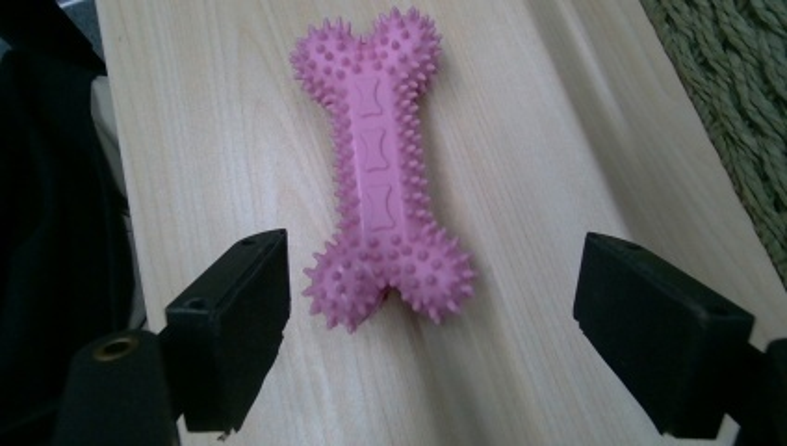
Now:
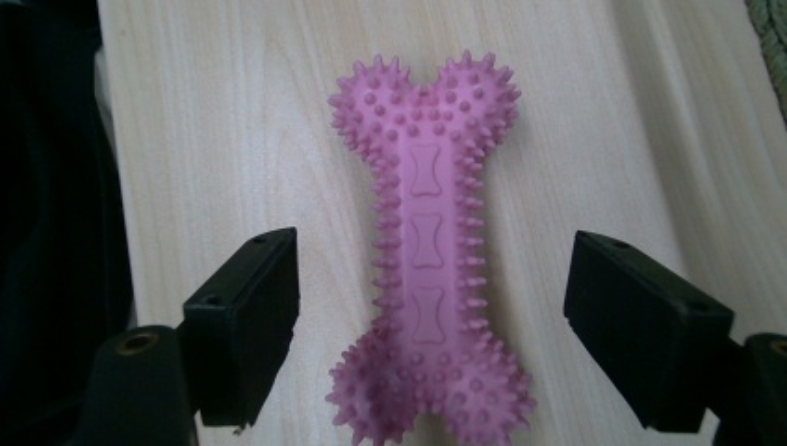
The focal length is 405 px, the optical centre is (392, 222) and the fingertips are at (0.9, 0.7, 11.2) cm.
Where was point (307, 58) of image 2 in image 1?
[273, 41]
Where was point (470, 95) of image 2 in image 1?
[399, 37]
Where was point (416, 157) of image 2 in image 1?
[360, 87]
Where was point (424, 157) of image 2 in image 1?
[366, 87]
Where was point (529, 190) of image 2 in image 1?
[464, 121]
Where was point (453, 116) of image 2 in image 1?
[387, 54]
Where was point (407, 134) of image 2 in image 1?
[352, 72]
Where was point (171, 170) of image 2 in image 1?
[166, 151]
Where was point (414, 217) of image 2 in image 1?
[363, 133]
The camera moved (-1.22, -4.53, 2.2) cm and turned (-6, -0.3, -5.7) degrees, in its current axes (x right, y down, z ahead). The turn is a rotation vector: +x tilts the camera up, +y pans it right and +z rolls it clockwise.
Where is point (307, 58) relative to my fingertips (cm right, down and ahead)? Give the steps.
Same point in image 1: (273, 41)
Lens distortion: small
Without the rotation = (273, 41) rotated by (6, 0.3, 5.7) degrees = (290, -24)
Parallax in y = -24 − 58 = -82 px
Pixels from centre = -24 − 222 = -246 px
Depth = (focal length × move down − pixels from centre × move ahead) ÷ parallax = (405 × (-4.53) − (-246) × 2.2) ÷ (-82) = (-1834.65 − (-541.2)) ÷ (-82) = -1293.45 ÷ (-82) = 15.8 cm
Right of the camera = (x − centre x) × depth ÷ focal length = (307 − 392) × 15.8 ÷ 405 = -3.3 cm
Down from the camera = (y − centre y) × depth ÷ focal length = (58 − 222) × 15.8 ÷ 405 = -6.4 cm
From the fingertips = (right, down, depth) − fingertips = (-3.3, -6.4, 15.8) − (0.9, 0.7, 11.2) = (-4.2, -7.1, 4.6) cm
Would closing now pinch that exact spot? no
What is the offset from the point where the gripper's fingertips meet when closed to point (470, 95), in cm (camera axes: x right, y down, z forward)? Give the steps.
Same point in image 1: (399, 37)
Lens distortion: small
Without the rotation = (399, 37) rotated by (6, 0.3, 5.7) degrees = (423, -15)
Parallax in y = -15 − 95 = -110 px
Pixels from centre = -15 − 222 = -237 px
Depth = (focal length × move down − pixels from centre × move ahead) ÷ parallax = (405 × (-4.53) − (-237) × 2.2) ÷ (-110) = (-1834.65 − (-521.4)) ÷ (-110) = -1313.25 ÷ (-110) = 11.9 cm
Right of the camera = (x − centre x) × depth ÷ focal length = (470 − 392) × 11.9 ÷ 405 = 2.3 cm
Down from the camera = (y − centre y) × depth ÷ focal length = (95 − 222) × 11.9 ÷ 405 = -3.7 cm
From the fingertips = (right, down, depth) − fingertips = (2.3, -3.7, 11.9) − (0.9, 0.7, 11.2) = (1.4, -4.4, 0.7) cm
Would closing now pinch that exact spot? no
